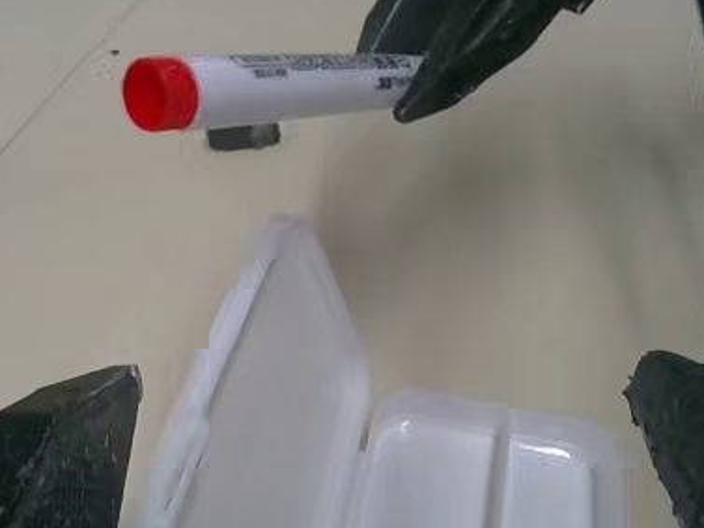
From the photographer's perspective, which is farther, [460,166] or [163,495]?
[460,166]

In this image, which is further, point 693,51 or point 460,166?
point 693,51

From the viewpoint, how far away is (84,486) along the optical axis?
7.7 cm

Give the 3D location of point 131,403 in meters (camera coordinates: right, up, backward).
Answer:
(-0.030, -0.019, -0.097)

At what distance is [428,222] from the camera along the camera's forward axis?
0.347 m

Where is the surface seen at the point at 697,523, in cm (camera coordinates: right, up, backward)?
(3.9, -3.0, -8.3)

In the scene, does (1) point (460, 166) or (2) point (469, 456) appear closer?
(2) point (469, 456)

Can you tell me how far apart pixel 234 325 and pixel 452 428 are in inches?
4.69

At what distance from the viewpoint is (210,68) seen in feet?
0.460

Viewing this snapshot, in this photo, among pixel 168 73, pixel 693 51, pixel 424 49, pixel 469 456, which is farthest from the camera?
pixel 693 51

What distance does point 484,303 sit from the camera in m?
0.311

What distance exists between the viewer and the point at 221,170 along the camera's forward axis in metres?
0.375

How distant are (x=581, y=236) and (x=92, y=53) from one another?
32.8cm

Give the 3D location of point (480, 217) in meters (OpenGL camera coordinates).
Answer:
(0.060, 0.021, -0.352)

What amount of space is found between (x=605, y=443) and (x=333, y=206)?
16.4 centimetres

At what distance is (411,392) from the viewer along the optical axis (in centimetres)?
27.4

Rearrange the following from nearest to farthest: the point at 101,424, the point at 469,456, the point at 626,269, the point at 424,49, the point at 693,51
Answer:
the point at 101,424 < the point at 424,49 < the point at 469,456 < the point at 626,269 < the point at 693,51

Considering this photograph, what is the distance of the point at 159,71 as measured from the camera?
0.134m

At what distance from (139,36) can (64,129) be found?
0.118 metres

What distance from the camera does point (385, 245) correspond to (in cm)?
33.5

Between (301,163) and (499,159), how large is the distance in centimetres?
10.2

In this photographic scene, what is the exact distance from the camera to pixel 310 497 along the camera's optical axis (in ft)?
0.773

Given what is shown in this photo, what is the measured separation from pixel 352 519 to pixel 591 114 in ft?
0.936
